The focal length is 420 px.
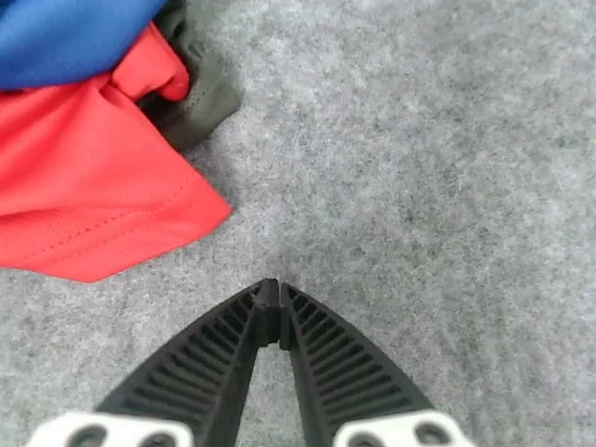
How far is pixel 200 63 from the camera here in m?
0.133

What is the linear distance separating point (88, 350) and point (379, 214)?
105 mm

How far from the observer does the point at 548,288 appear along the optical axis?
13.4 cm

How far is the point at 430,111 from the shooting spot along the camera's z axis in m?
0.142

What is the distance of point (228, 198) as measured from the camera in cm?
14.1

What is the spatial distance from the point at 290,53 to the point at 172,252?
0.259 ft

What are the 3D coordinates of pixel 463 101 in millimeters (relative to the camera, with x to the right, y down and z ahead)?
(52, -41, 141)

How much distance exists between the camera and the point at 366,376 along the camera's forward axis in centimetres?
9.0

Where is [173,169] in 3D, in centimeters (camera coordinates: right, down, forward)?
(-3.6, -1.5, 11.4)

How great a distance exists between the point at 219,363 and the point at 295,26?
0.374 feet

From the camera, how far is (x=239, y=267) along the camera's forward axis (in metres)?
0.139

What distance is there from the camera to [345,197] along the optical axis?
14.0 centimetres

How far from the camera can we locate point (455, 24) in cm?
14.4

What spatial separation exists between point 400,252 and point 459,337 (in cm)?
3.2

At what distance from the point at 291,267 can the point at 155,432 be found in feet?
0.246

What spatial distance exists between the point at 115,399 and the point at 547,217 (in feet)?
0.434

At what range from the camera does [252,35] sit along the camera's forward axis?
146 millimetres

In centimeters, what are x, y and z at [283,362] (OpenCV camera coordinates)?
(-0.8, 4.4, 13.5)
